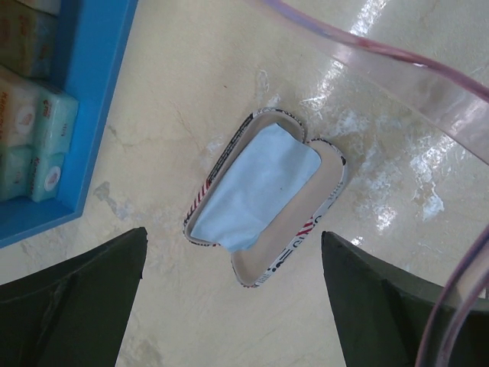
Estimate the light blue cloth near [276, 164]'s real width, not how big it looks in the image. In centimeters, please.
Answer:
6.7
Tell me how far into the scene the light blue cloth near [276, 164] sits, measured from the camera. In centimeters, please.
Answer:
27.0
